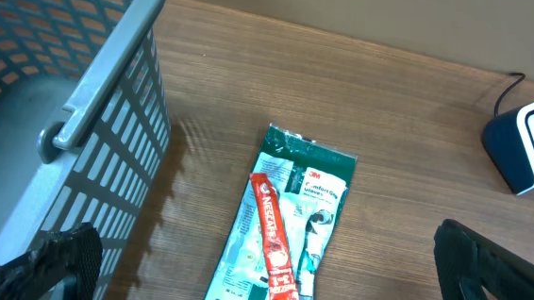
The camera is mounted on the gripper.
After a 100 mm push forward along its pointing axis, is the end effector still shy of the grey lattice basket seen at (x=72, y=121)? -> No.
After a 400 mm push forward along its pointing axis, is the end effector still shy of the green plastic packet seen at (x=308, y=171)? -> No.
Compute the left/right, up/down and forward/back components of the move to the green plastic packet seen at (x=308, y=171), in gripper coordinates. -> Move 46 mm to the right, 169 mm down and 293 mm forward.
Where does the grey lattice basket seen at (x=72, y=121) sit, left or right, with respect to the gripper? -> Left, that's it.
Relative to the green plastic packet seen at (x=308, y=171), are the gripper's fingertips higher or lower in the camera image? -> The gripper's fingertips are lower in the camera image.
